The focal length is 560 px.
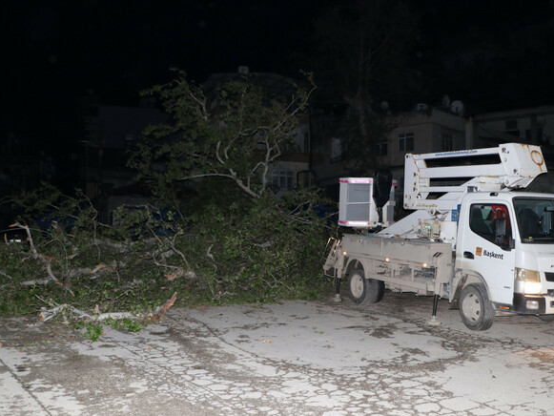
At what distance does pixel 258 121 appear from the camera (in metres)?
16.0

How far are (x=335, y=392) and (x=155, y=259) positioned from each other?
7423mm

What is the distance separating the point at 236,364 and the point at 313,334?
2.18 metres

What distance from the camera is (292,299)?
12.8 meters

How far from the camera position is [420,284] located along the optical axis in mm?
10171

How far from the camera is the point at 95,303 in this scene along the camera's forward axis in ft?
33.7

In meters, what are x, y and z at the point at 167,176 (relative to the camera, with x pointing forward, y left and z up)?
(16.27, 3.20, 0.90)

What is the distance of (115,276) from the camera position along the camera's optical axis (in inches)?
491

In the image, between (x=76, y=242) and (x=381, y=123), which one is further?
(x=381, y=123)

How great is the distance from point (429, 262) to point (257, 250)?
465 centimetres

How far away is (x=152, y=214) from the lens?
1420 centimetres

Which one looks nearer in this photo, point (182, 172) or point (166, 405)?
point (166, 405)

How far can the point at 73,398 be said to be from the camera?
588 centimetres

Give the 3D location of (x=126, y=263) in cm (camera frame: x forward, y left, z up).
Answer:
(1284, 346, -128)

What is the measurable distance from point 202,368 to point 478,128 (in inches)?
1115

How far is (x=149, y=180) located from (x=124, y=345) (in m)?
10.5

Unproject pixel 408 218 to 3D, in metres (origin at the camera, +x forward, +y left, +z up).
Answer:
(11.57, -2.75, -0.21)

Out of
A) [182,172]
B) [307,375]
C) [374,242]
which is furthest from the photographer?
[182,172]

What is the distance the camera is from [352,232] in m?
16.9

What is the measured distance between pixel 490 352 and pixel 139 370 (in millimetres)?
4844

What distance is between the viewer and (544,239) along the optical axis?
8.54 meters

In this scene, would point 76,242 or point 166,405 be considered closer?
point 166,405

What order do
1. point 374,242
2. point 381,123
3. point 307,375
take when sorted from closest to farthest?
1. point 307,375
2. point 374,242
3. point 381,123
